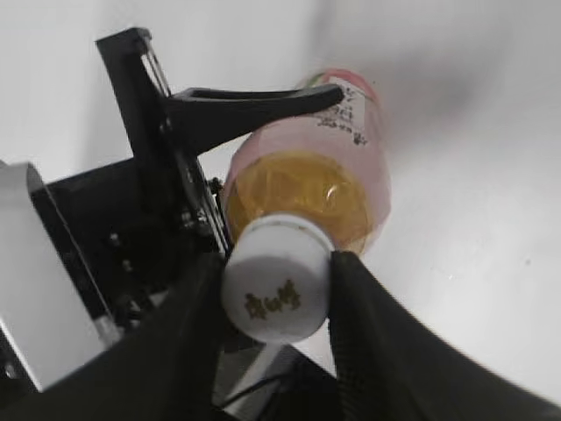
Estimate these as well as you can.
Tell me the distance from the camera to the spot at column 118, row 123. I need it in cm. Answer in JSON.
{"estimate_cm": 47}
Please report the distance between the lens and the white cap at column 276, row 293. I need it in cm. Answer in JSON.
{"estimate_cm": 12}
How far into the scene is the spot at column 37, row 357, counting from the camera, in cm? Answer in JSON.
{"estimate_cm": 15}
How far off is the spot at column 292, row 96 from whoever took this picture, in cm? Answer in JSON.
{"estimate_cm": 20}
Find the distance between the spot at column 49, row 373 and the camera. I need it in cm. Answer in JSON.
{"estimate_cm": 15}
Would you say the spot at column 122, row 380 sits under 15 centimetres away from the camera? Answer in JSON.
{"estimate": true}
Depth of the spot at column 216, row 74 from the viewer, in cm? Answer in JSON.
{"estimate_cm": 38}
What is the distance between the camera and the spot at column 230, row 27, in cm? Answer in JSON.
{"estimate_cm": 37}
